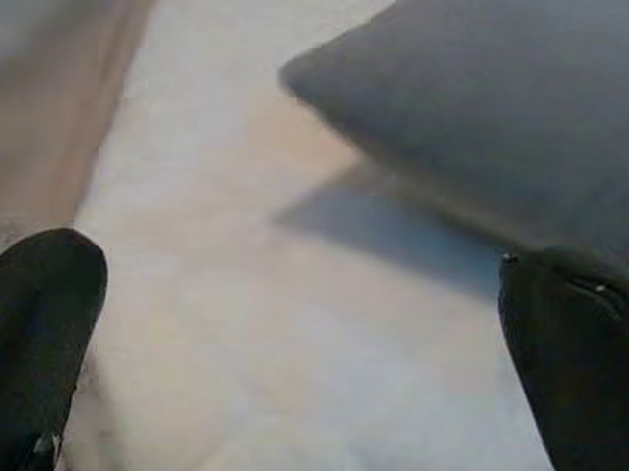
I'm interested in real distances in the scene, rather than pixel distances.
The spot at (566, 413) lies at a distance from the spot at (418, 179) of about 22.8 cm.
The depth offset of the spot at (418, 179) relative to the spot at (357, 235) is -5.3 cm.
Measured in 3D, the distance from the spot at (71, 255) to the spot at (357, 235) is 28.0 cm.
